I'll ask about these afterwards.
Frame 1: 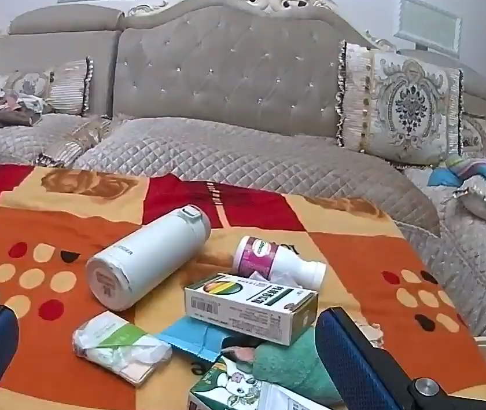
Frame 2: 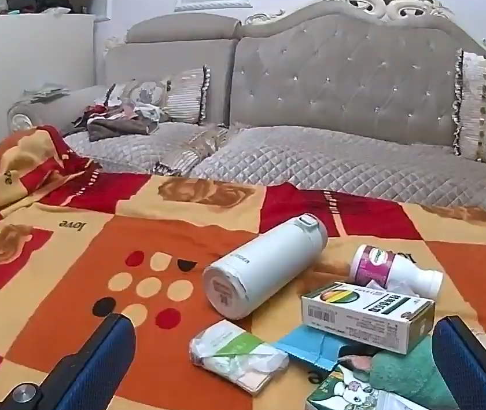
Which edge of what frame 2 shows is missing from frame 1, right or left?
left

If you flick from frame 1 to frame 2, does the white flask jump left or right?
right

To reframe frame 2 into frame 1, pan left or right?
right

